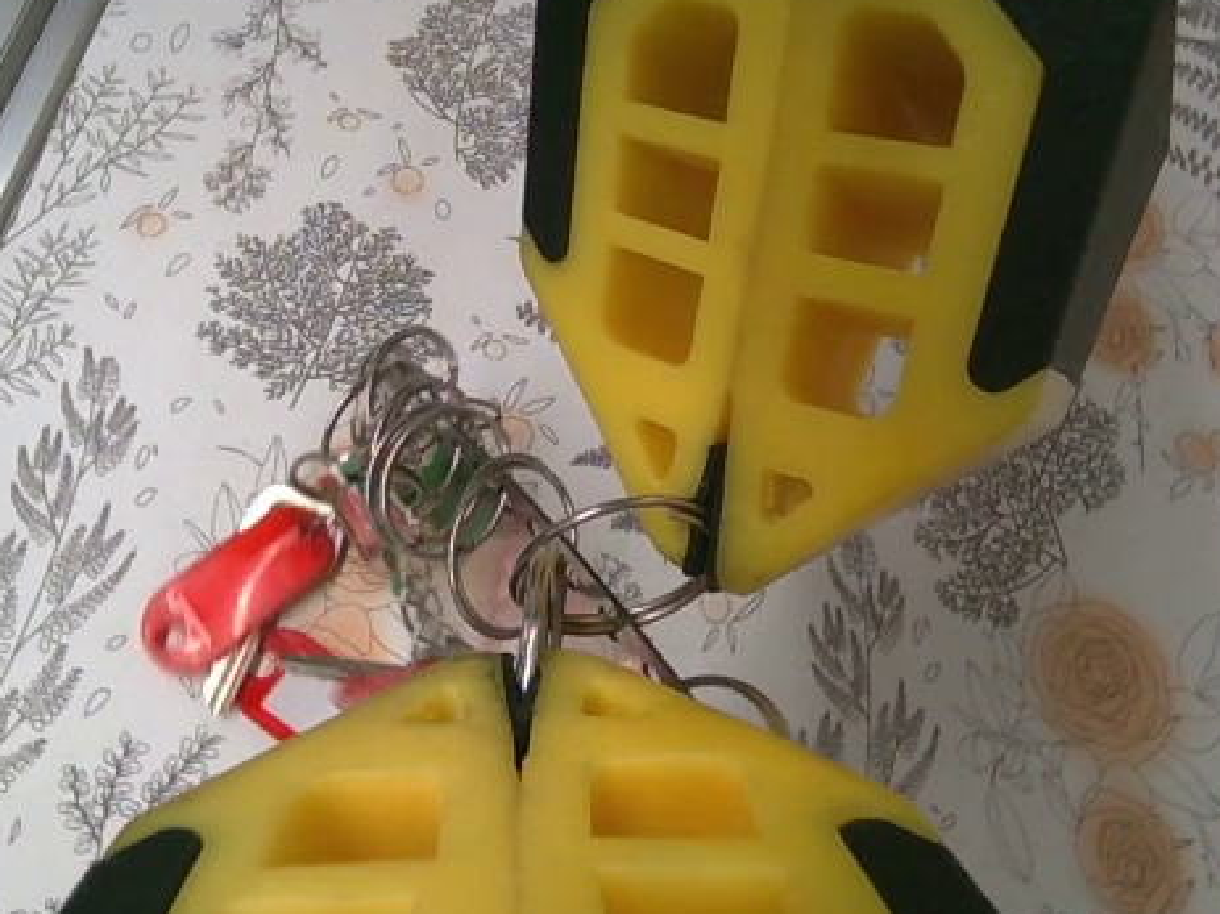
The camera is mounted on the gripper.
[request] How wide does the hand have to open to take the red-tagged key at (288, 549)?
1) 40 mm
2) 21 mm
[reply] 2
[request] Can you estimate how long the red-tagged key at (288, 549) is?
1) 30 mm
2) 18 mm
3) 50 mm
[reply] 3
